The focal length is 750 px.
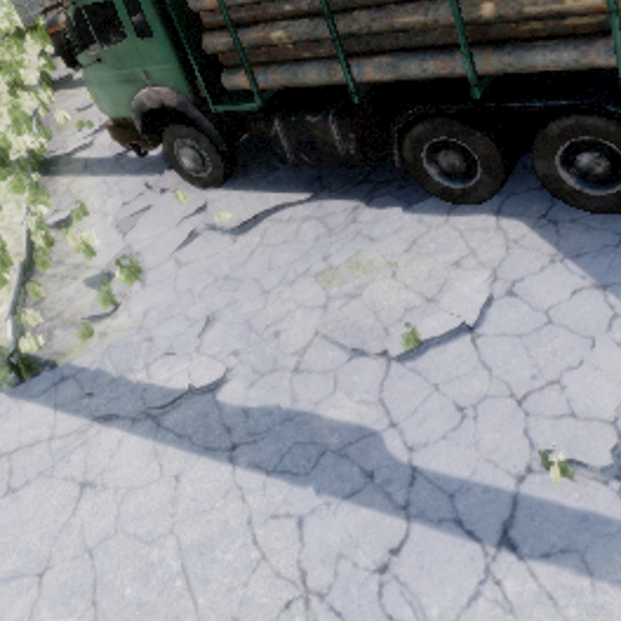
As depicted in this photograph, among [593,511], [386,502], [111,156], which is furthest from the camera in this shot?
[111,156]

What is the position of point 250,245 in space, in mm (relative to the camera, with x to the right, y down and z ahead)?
(-842, -927, 10224)

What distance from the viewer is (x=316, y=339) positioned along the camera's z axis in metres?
8.42

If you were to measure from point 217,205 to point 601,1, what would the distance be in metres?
6.22

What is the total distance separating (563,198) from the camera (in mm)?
8625

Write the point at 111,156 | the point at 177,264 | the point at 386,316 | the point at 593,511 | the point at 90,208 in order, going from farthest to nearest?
the point at 111,156 → the point at 90,208 → the point at 177,264 → the point at 386,316 → the point at 593,511

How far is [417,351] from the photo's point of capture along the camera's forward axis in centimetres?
784

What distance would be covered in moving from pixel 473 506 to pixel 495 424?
31.4 inches

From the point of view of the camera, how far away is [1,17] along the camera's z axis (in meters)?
29.7

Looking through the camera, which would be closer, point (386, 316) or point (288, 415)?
point (288, 415)

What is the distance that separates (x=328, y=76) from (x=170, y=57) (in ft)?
8.87

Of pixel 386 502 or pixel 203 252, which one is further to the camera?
pixel 203 252

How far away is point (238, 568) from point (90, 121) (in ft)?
38.4

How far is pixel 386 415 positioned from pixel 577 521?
1817 mm

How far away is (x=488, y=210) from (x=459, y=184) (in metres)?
0.44

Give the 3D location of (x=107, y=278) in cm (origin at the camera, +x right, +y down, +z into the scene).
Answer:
(-296, -50, 1076)

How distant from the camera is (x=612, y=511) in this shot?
6110 mm

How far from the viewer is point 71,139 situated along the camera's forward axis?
15.7 meters

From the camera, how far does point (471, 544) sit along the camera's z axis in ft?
20.5

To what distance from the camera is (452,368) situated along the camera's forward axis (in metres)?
7.55

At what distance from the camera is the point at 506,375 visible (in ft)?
23.9

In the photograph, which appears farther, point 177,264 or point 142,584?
point 177,264

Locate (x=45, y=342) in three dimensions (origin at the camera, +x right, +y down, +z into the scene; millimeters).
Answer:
(-3556, 381, 10008)
